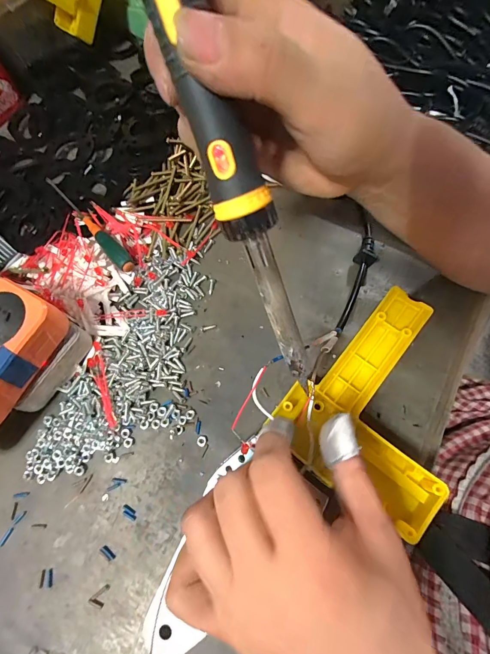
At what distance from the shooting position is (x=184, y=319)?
29.1 cm

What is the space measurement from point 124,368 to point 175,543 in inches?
5.24

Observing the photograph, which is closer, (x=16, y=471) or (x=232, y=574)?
(x=232, y=574)

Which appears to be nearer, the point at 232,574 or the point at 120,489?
the point at 232,574

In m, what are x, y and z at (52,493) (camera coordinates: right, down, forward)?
(-0.142, 0.123, 0.242)

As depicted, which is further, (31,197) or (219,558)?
(31,197)

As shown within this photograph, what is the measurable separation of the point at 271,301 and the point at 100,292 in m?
0.202

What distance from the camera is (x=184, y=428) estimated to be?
25.5 centimetres

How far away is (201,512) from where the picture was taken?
14.4cm

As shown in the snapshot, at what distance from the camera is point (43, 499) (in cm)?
24.2

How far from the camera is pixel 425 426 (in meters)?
0.250

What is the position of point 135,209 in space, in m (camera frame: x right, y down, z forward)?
(-0.112, -0.121, 0.337)

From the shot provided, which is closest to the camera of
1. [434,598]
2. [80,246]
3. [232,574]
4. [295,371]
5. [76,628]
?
[232,574]

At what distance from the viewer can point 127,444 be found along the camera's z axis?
0.825 ft

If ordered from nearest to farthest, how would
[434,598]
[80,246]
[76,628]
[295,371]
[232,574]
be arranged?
[232,574] → [295,371] → [76,628] → [434,598] → [80,246]

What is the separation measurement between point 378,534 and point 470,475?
7.17 inches

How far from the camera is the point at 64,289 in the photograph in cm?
29.3

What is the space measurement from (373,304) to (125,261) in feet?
0.738

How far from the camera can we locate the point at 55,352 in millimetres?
254

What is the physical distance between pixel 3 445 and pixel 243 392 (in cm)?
19.2

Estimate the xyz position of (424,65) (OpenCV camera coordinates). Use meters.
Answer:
(0.194, -0.282, 0.354)

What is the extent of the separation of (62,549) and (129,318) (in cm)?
17.6

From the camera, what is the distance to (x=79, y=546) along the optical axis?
229 millimetres
